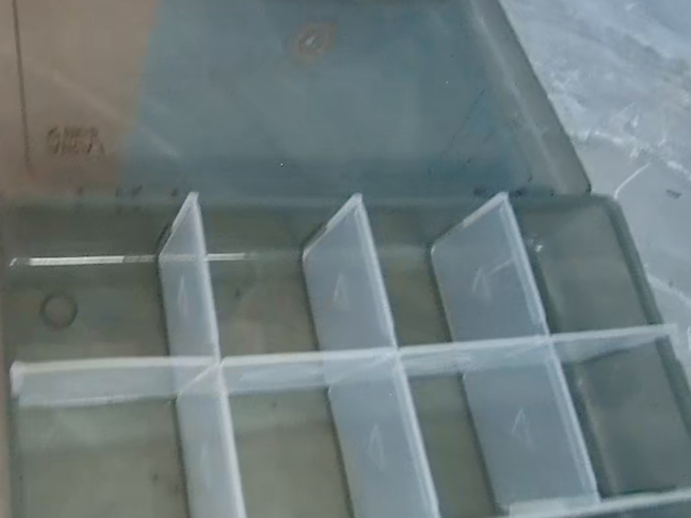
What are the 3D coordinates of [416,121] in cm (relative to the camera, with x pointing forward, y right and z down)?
(40.8, 3.4, -7.2)

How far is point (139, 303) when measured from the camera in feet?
0.935

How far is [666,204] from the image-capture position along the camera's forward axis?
0.479 m

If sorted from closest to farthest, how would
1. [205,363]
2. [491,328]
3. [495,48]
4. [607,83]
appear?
[205,363] < [491,328] < [495,48] < [607,83]

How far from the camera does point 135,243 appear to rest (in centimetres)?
28.6

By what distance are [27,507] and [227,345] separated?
0.353ft

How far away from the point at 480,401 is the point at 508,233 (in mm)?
75

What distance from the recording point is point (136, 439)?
26.2 cm

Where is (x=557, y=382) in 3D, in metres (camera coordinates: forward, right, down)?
(0.306, 0.080, 0.048)

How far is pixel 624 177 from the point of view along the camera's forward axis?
1.547 ft

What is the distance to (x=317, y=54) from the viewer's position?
0.394 meters

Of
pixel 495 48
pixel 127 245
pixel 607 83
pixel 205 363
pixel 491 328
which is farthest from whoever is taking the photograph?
pixel 607 83

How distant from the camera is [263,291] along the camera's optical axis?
1.042 ft

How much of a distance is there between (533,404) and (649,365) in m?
0.073

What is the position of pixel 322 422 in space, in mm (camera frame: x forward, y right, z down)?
(308, -13, 69)

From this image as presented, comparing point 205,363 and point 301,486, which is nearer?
point 205,363

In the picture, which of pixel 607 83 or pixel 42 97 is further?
pixel 607 83

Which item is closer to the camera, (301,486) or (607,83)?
(301,486)

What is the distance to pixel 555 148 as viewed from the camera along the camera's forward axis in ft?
1.310

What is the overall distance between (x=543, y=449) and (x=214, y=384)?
0.151m

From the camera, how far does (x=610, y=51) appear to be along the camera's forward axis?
1.690 feet

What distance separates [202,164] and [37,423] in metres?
0.144

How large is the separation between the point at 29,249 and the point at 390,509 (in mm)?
177
